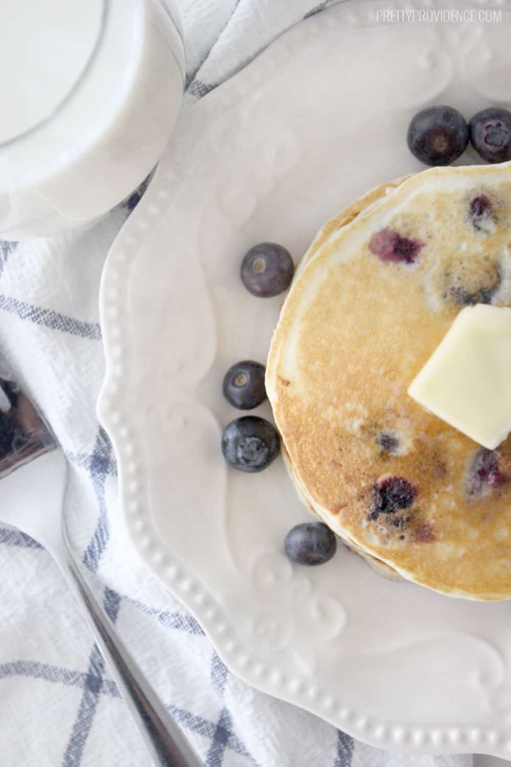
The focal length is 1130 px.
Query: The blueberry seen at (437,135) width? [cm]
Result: 1.6 centimeters.
